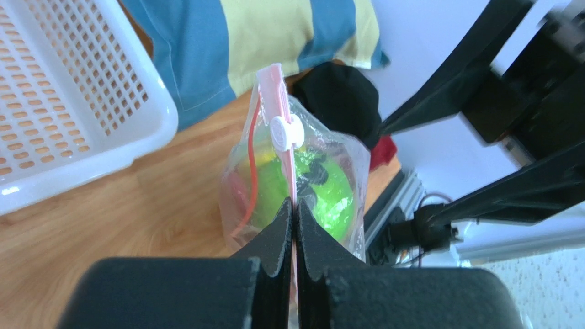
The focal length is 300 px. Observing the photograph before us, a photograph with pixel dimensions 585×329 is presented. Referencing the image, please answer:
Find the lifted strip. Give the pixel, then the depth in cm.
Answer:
(281, 100), 12.9 cm

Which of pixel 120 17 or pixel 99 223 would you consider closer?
pixel 120 17

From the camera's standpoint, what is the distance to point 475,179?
81.1 centimetres

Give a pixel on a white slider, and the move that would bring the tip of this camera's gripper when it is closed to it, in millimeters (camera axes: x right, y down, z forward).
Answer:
(282, 131), offset (-6, -35, -19)

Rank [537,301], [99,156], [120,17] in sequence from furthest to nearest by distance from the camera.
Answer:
1. [537,301]
2. [120,17]
3. [99,156]

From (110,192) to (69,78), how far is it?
0.127 metres

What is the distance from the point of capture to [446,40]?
2.415ft

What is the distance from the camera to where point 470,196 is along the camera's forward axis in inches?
7.15

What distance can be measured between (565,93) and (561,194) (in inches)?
2.41

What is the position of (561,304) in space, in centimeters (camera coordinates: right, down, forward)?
(183.6, 95.3, 204.2)

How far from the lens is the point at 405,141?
87.8cm

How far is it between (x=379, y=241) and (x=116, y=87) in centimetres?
53.1

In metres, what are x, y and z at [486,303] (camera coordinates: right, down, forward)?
(0.020, 0.014, 0.031)

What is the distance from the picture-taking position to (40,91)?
11.59 inches

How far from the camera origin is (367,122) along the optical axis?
563mm

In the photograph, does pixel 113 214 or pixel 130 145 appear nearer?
pixel 130 145

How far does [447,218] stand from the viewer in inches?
7.57

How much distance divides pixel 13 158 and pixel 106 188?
7.7cm

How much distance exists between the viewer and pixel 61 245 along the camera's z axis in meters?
0.269
